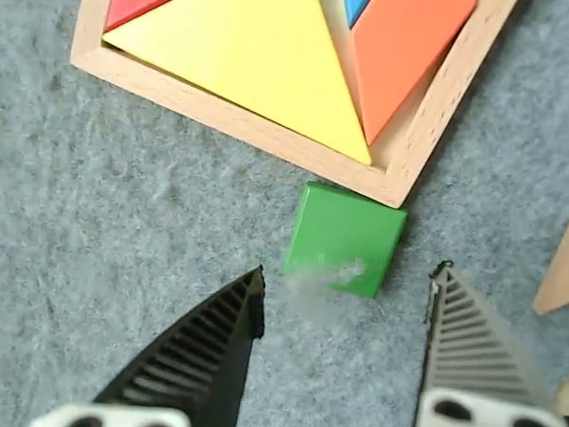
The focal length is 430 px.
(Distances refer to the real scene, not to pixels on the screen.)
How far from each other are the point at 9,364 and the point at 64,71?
0.142 meters

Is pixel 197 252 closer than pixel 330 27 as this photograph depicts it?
No

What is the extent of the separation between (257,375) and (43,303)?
9.9 centimetres

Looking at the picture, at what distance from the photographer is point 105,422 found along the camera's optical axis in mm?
72

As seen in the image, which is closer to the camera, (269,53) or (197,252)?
(269,53)

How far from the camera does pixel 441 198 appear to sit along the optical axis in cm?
14.6

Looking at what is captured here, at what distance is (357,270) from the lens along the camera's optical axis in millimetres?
149

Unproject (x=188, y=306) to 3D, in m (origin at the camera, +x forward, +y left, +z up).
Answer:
(0.178, 0.040, -0.038)

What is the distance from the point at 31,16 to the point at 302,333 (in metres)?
0.152

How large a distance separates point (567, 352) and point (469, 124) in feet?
0.308

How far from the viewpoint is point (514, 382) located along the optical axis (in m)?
0.079

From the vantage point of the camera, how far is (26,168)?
0.169m

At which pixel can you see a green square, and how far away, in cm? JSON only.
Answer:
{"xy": [344, 239], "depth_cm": 14.6}

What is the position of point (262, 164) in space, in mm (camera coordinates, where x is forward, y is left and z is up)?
(153, 8, 17)

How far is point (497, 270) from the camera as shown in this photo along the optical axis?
151mm

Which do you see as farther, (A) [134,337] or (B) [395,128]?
(A) [134,337]

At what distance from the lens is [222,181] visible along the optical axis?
15.7 cm

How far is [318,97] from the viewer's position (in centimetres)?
13.3
